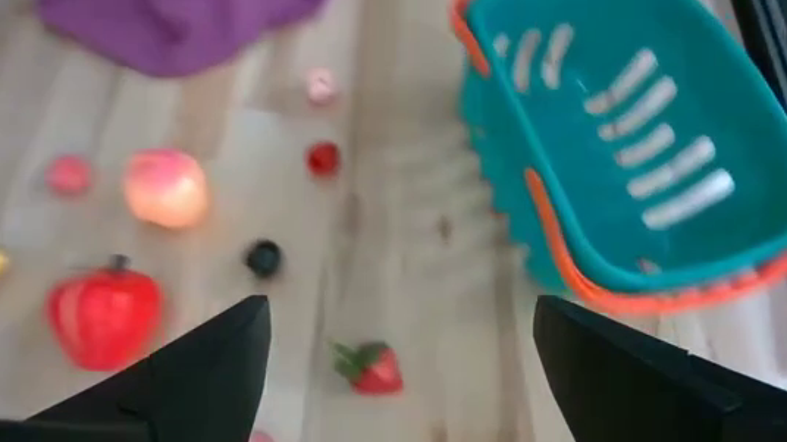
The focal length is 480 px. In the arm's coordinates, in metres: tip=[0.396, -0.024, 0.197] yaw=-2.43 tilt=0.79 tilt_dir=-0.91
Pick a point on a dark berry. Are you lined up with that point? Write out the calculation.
Dark berry: at (263, 257)
Going straight down, the gripper lands at: (371, 402)
Error right in the picture ~ -0.071 m
Error up in the picture ~ 0.086 m
Picture right, in the arm's axes = (cos(yaw), sin(yaw)) = (cos(-2.43), sin(-2.43)) = (-0.757, -0.653)
Picture up, in the arm's axes = (-sin(yaw), cos(yaw)) = (0.653, -0.757)
Move = error right * picture right + error up * picture up = -0.071 * (-0.757, -0.653) + 0.086 * (0.653, -0.757) = (0.110, -0.019) m
New position = tip + move = (0.396, -0.024) + (0.110, -0.019) = (0.506, -0.043) m
Length of the move = sqrt(0.110**2 + (-0.019)**2) = 0.112 m
Lined up (within 0.02 m)? 0.112 >= 0.02, so no
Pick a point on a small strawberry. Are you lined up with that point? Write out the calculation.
Small strawberry: at (367, 366)
Going straight down, the gripper lands at: (371, 402)
Error right in the picture ~ -0.004 m
Error up in the picture ~ 0.017 m
Picture right, in the arm's axes = (cos(yaw), sin(yaw)) = (cos(-2.43), sin(-2.43)) = (-0.757, -0.653)
Picture up, in the arm's axes = (-sin(yaw), cos(yaw)) = (0.653, -0.757)
Move = error right * picture right + error up * picture up = -0.004 * (-0.757, -0.653) + 0.017 * (0.653, -0.757) = (0.014, -0.010) m
New position = tip + move = (0.396, -0.024) + (0.014, -0.010) = (0.410, -0.034) m
Length of the move = sqrt(0.014**2 + (-0.010)**2) = 0.017 m
Lined up (within 0.02 m)? 0.017 < 0.02, so yes
